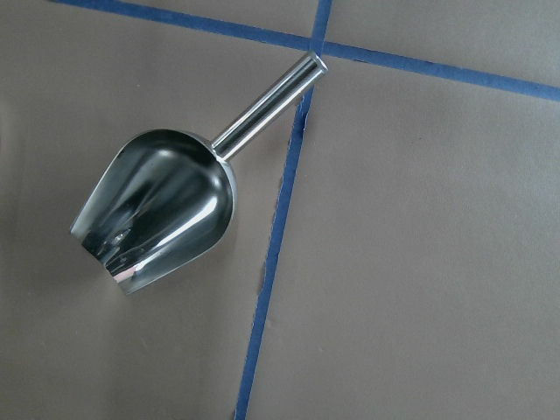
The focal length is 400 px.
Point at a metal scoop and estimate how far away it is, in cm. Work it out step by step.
Position in the image: (162, 206)
Edges: (101, 263), (311, 52)
Size in the image = sqrt((311 - 101)**2 + (263 - 52)**2) = 298 px
Real size ~ 23.0 cm
Distance = focal length * real size / size in the image = 400 * 23.0 / 298 = 30.9 cm
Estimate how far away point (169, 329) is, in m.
0.349
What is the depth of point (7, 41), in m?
0.324
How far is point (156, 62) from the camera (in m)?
0.321
